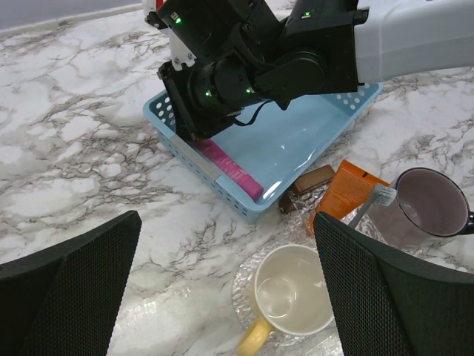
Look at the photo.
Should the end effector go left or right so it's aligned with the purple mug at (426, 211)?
Pretty sure it's right.
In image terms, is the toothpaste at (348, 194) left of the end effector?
no
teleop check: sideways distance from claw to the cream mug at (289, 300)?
That's 6.8 centimeters to the right.
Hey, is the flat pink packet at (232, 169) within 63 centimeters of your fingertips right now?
yes
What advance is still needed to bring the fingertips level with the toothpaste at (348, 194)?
The toothpaste at (348, 194) is 9.3 centimeters ahead.
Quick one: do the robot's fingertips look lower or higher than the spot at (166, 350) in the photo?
In the photo, the robot's fingertips appear higher than the spot at (166, 350).
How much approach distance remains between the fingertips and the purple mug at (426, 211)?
That'd be 14.2 centimeters.
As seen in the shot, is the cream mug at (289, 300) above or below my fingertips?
The cream mug at (289, 300) appears below the fingertips in the shot.
